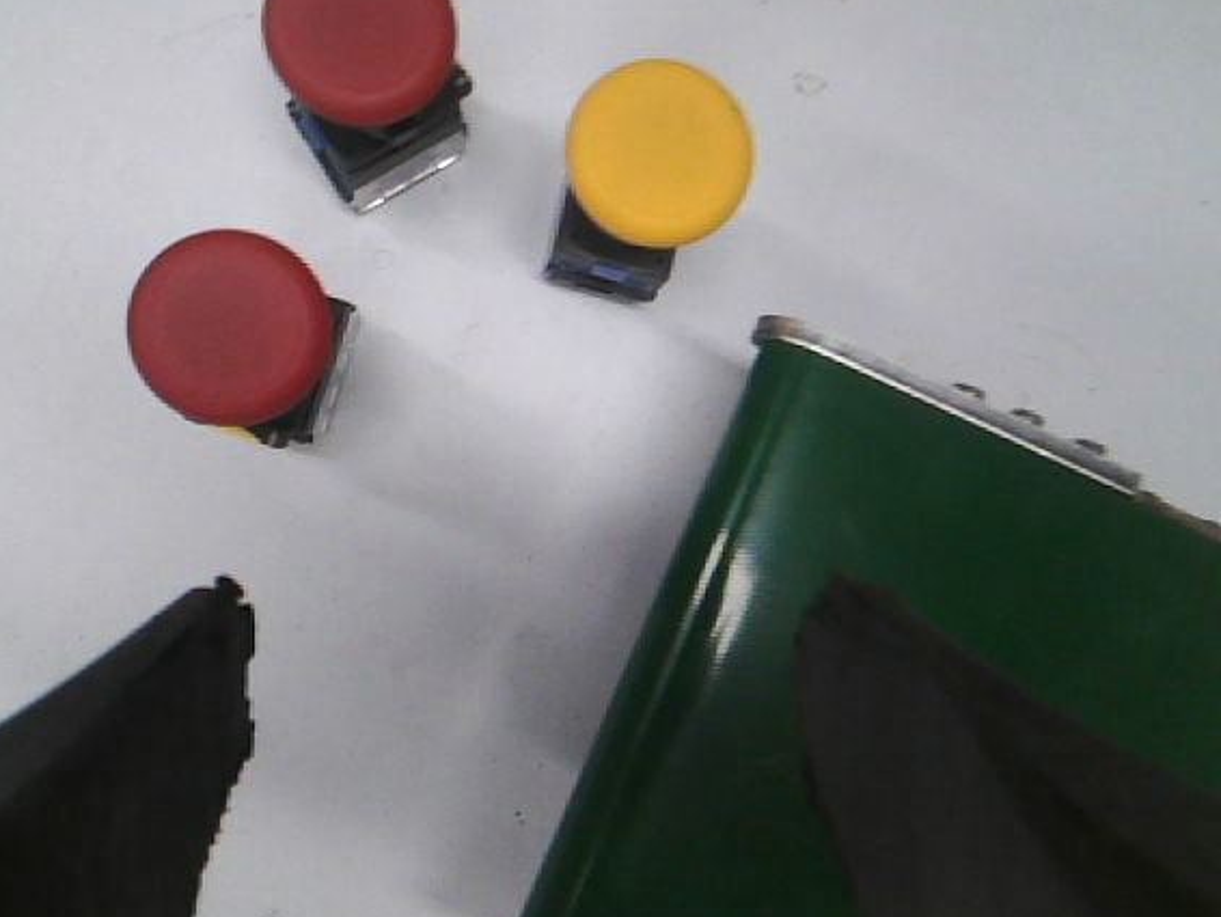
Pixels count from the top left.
Looking at the yellow button located at (656, 147), how wide is it?
Answer: 3.7 cm
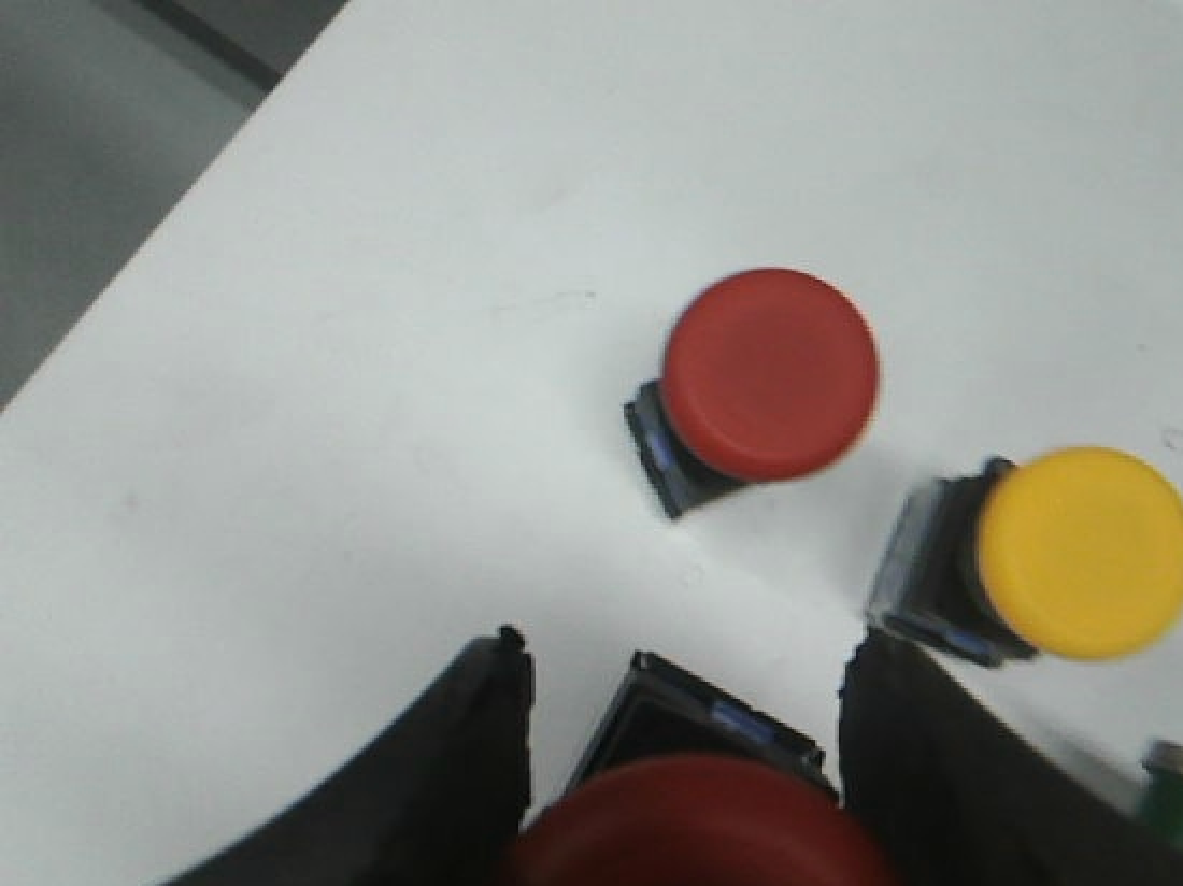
Looking at the red button located at (771, 364), how wide is it?
Answer: 3.6 cm
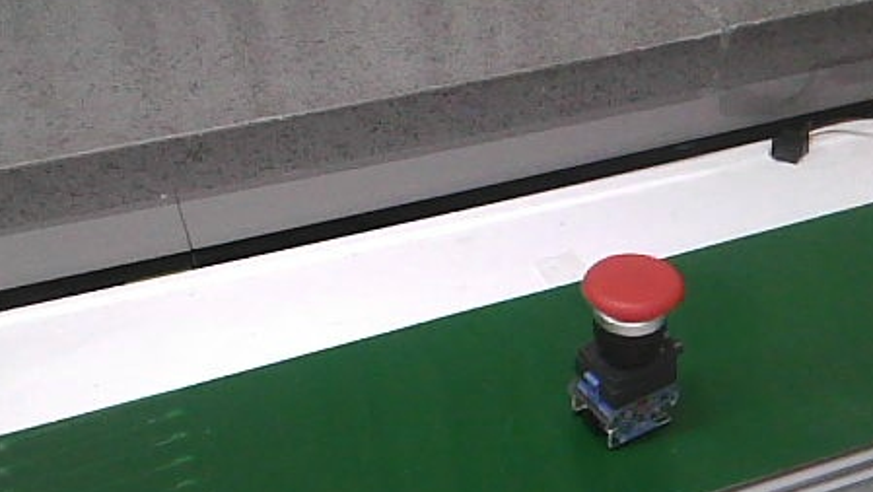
Looking at the round glossy red mushroom-cap button, how wide is it?
Answer: 3.6 cm
